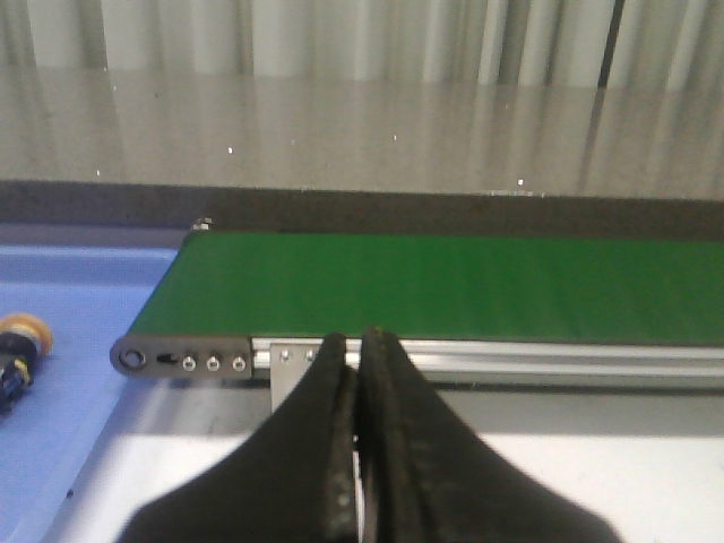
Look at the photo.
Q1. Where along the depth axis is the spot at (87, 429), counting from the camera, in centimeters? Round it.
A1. around 32cm

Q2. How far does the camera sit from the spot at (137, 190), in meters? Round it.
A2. around 0.50m

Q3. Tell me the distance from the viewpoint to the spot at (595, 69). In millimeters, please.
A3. around 1089mm

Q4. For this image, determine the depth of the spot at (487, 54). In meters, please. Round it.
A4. around 1.07m

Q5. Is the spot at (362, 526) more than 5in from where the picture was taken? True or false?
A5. false

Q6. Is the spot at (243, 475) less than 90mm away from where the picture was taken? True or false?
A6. true

